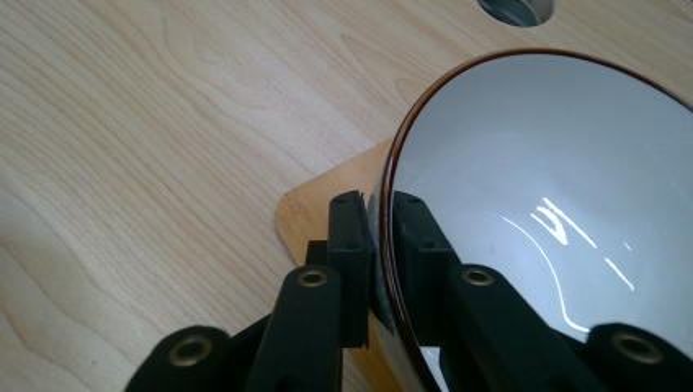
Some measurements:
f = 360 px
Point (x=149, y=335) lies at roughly 130 mm from the camera.
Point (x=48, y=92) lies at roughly 162 mm from the camera.
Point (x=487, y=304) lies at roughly 62 mm from the camera.
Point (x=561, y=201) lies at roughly 151 mm from the camera.
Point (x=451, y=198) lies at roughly 153 mm from the camera.
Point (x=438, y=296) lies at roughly 77 mm from the camera.
